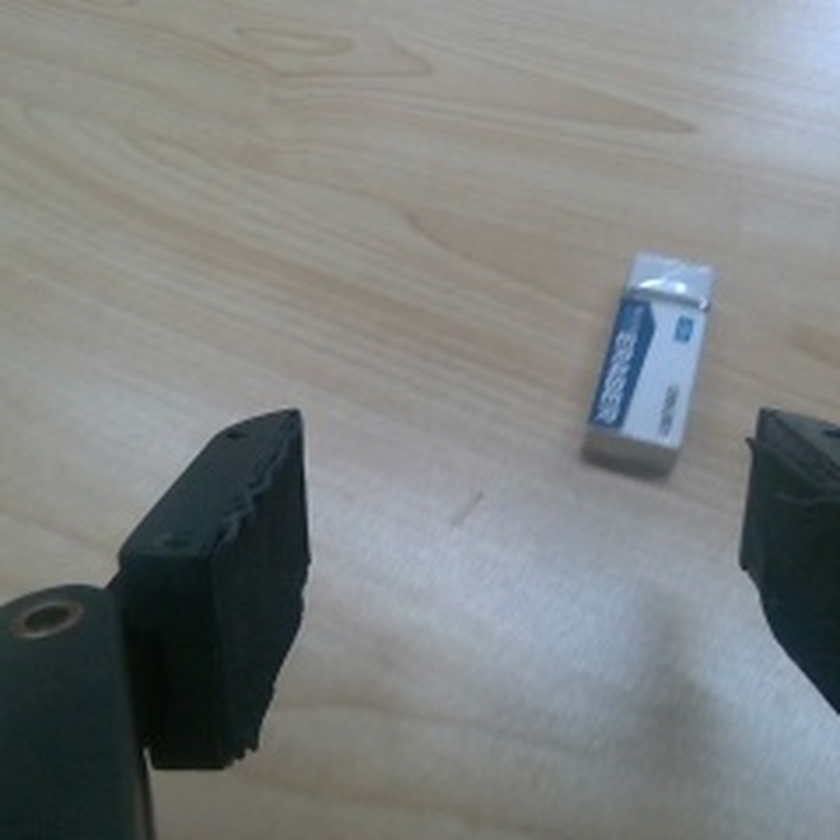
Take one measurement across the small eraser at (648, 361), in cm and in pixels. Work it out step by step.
Actual size ≈ 1.7 cm
Edges: (605, 351), (693, 373)
Size in the image = √((693 - 605)² + (373 - 351)²) = 91 px
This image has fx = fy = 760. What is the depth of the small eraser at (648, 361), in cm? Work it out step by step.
Distance = focal length · actual size / size in the image = 760 · 1.7 / 91 = 14.2 cm
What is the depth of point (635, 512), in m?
0.143
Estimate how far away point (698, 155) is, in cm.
18.4
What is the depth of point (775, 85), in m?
0.194
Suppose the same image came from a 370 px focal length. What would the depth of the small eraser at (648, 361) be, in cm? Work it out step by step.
Distance = focal length · actual size / size in the image = 370 · 1.7 / 91 = 6.9 cm
